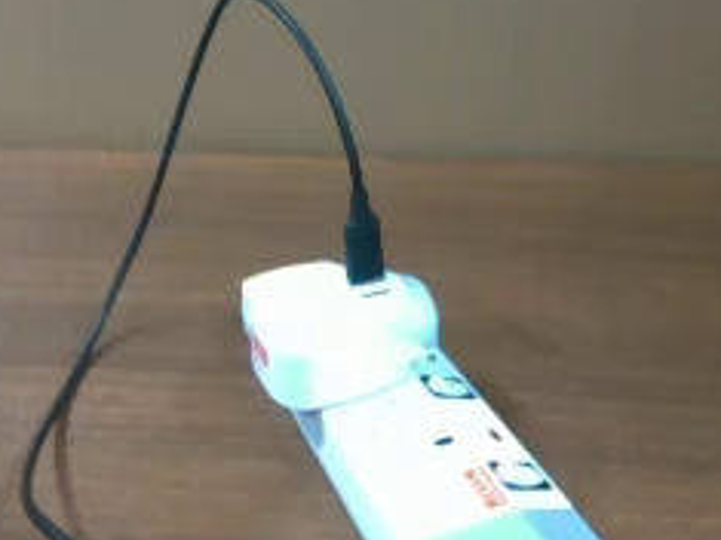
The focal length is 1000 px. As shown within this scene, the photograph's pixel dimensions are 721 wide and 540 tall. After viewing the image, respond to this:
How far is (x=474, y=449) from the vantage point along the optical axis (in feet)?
1.174

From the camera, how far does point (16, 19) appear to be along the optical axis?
614 millimetres

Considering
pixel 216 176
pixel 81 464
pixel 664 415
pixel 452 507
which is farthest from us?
pixel 216 176

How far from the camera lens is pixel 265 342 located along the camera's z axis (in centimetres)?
37.3

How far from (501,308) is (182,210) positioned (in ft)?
0.654

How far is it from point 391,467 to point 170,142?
1.144 feet

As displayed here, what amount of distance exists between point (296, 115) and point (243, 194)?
7.7 centimetres

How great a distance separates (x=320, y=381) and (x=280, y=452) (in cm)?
4.3

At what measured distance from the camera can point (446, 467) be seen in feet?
1.145

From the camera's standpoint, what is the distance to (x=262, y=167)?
2.055 ft

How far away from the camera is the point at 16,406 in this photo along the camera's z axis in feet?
1.373

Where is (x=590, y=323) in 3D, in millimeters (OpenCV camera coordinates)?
(109, 25, 472)

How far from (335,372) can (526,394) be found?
0.324 feet

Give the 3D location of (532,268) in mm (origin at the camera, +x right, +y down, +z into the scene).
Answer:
(90, -1, 519)

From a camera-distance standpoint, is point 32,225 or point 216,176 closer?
point 32,225

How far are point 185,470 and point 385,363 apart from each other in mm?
86

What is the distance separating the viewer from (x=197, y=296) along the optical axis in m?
0.494

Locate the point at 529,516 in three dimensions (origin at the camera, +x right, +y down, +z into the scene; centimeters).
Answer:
(5.5, 8.0, 33.1)

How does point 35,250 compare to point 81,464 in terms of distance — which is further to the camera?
point 35,250

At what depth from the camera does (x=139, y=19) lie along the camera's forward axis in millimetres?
611

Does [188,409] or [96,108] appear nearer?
[188,409]

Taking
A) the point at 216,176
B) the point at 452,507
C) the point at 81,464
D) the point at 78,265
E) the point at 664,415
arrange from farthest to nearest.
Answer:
1. the point at 216,176
2. the point at 78,265
3. the point at 664,415
4. the point at 81,464
5. the point at 452,507

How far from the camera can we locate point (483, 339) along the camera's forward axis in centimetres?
46.2
